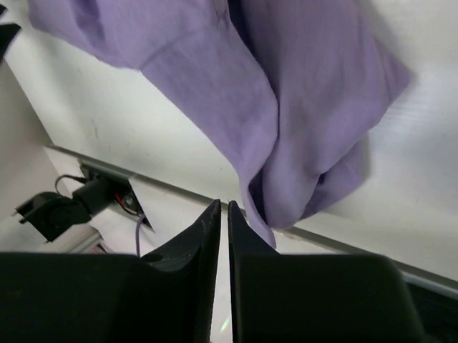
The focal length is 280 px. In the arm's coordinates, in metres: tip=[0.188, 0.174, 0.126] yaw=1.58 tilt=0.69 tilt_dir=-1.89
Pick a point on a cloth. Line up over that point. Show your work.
Cloth: pixel (285, 96)
Where the gripper would land: (280, 157)
Error right in the image ~ -0.006 m
Error up in the image ~ 0.038 m
Image right, in the arm's axes = (cos(yaw), sin(yaw)) = (cos(1.58), sin(1.58)) = (-0.009, 1.000)
Image up, in the arm's axes = (-sin(yaw), cos(yaw)) = (-1.000, -0.009)
Move = error right * image right + error up * image up = -0.006 * (-0.009, 1.000) + 0.038 * (-1.000, -0.009) = (-0.038, -0.006) m
Goal = tip + move = (0.188, 0.174) + (-0.038, -0.006) = (0.150, 0.168) m
Length of the move = sqrt((-0.038)**2 + (-0.006)**2) = 0.038 m
Lined up already (within 0.02 m)? 0.038 >= 0.02, so no
